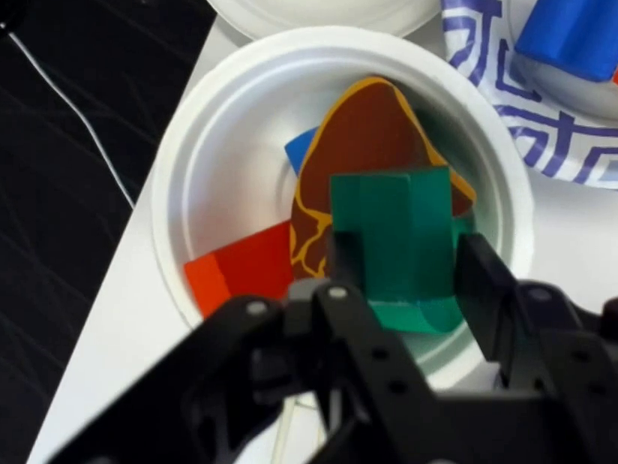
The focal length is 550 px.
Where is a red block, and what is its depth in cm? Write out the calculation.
Location: (255, 267)
Opposite edges: (193, 296), (289, 256)
Size in the image = sqrt((289 - 193)^2 + (296 - 256)^2) = 104 px
True size: about 4.3 cm
Depth = focal length * true size / size in the image = 550 * 4.3 / 104 = 22.7 cm
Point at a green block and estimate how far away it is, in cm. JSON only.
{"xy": [394, 210], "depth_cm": 16.8}
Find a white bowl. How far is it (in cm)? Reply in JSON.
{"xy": [168, 198], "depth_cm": 23.0}
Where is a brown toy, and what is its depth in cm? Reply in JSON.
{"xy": [364, 135], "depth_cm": 21.1}
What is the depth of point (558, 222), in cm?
25.6
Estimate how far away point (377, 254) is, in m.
0.171
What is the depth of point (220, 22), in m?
0.274
